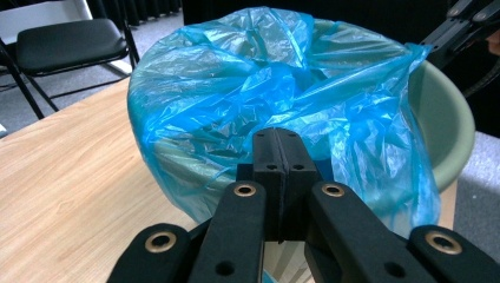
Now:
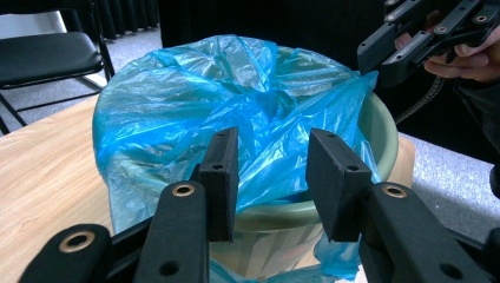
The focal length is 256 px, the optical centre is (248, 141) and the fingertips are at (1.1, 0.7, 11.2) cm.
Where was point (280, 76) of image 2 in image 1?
[316, 54]
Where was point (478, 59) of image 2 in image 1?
out of view
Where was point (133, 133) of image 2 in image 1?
[178, 112]
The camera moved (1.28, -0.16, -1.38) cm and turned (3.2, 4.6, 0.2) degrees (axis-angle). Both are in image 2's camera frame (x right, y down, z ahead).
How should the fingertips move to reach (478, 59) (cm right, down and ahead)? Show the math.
In image 1: out of view, so can't triangulate
Depth: about 23.4 cm
Right of the camera = (x - centre x) * depth / focal length = (478 - 248) * 23.4 / 256 = 21.0 cm
Down from the camera = (y - centre y) * depth / focal length = (59 - 141) * 23.4 / 256 = -7.5 cm
From the fingertips = (right, down, depth) - fingertips = (21.0, -7.5, 23.4) - (1.1, 0.7, 11.2) = (19.9, -8.2, 12.2) cm
Between the fingers? no
